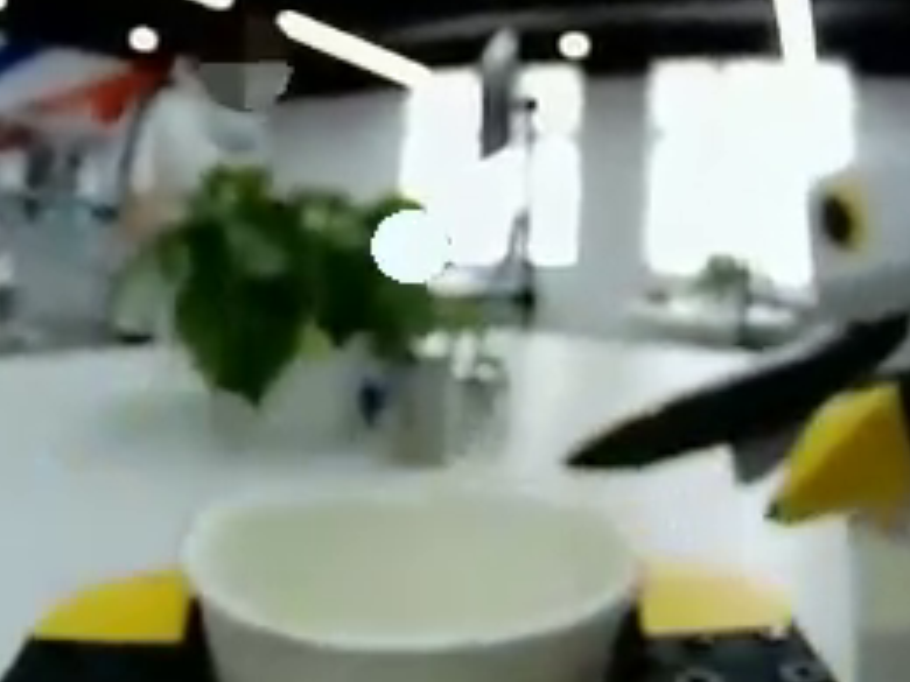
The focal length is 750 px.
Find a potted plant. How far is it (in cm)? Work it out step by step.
Pixel: (288, 320)
Endpoints: (203, 379), (376, 201)
Size in the image = √((376 − 203)² + (379 − 201)²) = 248 px
True size ≈ 26.3 cm
Depth = focal length × true size / size in the image = 750 × 26.3 / 248 = 79.5 cm
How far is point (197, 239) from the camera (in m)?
0.735
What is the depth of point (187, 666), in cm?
8.1
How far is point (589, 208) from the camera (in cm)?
559.2
